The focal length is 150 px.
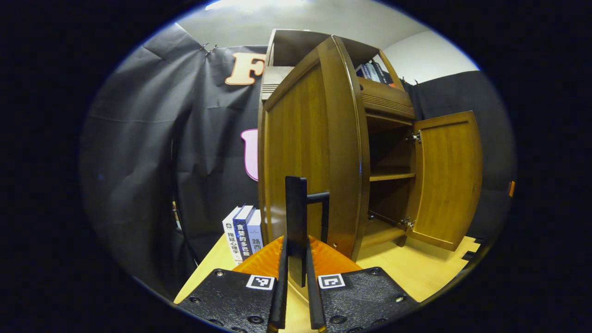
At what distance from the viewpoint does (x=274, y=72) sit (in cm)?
32.7

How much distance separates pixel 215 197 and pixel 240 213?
1.161 feet

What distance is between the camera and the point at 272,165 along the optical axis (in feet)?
0.980

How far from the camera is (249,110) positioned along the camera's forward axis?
0.686 m

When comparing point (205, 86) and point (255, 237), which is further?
point (205, 86)

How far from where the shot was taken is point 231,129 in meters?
0.666

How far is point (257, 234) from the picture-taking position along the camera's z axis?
343mm

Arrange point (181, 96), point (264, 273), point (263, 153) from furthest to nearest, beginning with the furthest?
point (181, 96) → point (263, 153) → point (264, 273)

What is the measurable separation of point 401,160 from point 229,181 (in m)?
0.784

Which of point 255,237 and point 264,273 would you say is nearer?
point 264,273

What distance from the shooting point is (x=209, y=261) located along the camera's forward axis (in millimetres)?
387

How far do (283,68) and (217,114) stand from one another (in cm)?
45.7

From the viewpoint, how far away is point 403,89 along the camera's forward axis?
1.309ft

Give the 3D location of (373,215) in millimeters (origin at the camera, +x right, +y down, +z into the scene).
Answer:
(421, 289, 688)

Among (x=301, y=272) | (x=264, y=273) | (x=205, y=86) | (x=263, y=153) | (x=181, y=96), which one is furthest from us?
(x=205, y=86)

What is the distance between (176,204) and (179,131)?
0.352 m

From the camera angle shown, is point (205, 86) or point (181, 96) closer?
point (181, 96)

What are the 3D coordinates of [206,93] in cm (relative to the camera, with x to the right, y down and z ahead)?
(-46.5, -44.9, 57.9)

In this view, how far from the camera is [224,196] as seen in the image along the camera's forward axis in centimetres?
66.4

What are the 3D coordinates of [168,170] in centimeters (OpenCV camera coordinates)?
(-49.6, 0.7, 41.7)

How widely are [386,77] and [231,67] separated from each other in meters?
0.840

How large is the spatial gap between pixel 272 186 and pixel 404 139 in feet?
1.741

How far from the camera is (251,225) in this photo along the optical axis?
1.108ft
